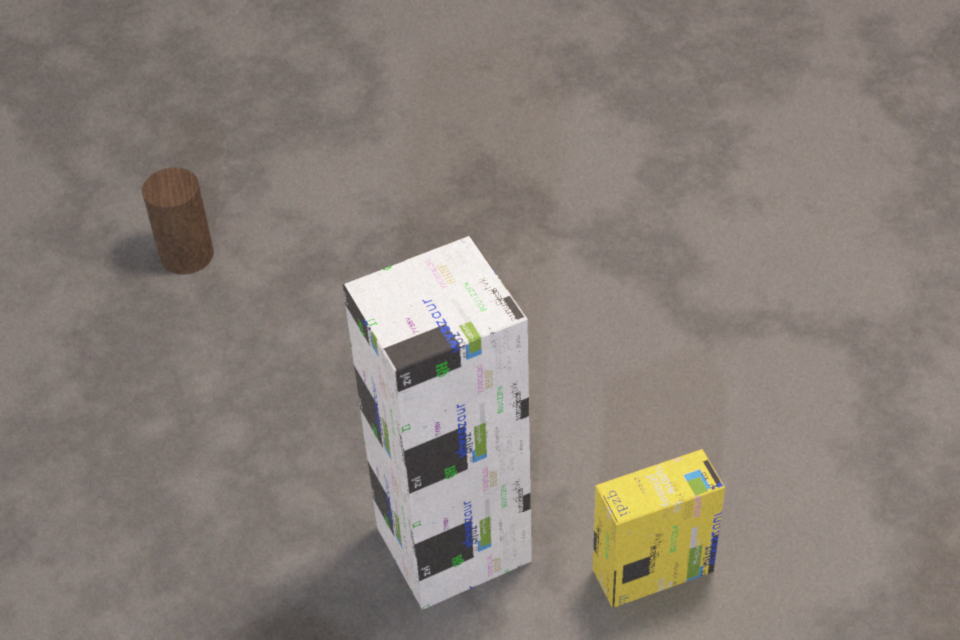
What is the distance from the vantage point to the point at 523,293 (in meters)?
1.14

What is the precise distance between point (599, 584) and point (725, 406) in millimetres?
159

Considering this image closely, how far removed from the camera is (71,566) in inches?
39.68

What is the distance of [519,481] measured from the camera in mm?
931

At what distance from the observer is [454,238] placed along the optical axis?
3.866 feet

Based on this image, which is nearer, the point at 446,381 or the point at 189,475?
the point at 446,381

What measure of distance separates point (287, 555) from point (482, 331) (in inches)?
10.15

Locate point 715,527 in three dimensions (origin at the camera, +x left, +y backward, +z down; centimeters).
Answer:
(-13.5, -95.2, 11.9)

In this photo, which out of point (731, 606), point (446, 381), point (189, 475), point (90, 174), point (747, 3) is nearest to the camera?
point (446, 381)

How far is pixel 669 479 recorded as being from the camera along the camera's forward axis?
36.52 inches

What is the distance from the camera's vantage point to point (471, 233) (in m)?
1.18

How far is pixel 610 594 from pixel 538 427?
138mm

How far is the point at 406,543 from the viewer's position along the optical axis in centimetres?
94.8

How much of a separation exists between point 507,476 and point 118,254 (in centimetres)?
39.8

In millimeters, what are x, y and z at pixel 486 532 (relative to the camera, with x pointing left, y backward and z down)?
(-4, -952, 122)

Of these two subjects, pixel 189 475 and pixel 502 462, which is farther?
pixel 189 475

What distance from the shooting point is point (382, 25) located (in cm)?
133.7
